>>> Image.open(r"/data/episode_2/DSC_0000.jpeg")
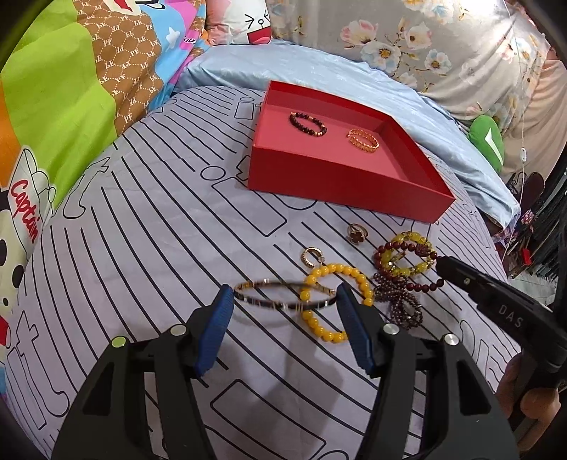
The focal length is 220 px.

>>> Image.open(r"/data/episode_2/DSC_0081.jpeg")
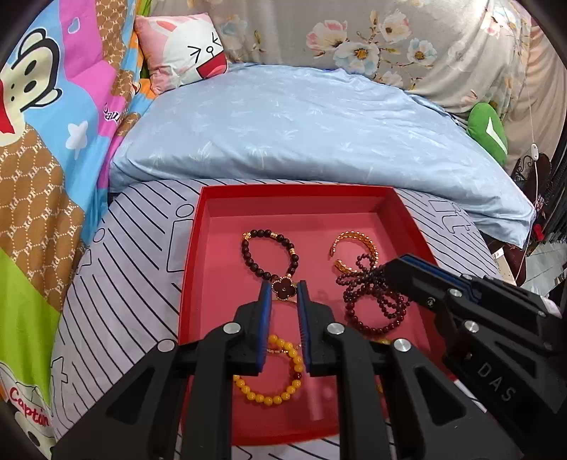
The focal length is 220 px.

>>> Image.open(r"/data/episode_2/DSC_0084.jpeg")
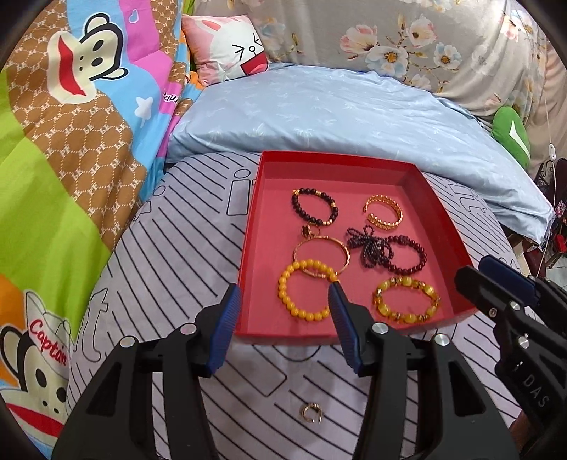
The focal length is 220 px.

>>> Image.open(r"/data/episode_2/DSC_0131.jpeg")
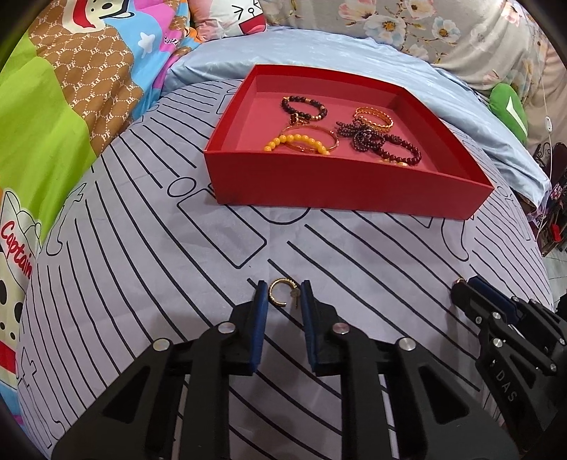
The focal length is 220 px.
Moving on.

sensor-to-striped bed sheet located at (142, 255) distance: 0.132 m
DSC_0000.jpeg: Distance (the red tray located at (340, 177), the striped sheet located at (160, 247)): 0.164 m
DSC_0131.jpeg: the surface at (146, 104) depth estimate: 0.306 m
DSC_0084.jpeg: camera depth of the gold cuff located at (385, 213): 0.282 m
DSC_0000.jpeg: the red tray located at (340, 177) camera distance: 0.187 m
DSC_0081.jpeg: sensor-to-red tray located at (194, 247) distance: 0.185 m
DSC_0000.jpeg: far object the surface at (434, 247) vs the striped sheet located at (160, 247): the surface at (434, 247)
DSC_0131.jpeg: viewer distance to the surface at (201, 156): 0.194 m
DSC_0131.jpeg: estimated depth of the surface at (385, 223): 0.158 m
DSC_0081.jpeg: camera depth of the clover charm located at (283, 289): 0.131 m
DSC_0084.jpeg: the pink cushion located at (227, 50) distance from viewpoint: 0.576 m
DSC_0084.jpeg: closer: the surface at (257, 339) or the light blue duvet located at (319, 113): the surface at (257, 339)
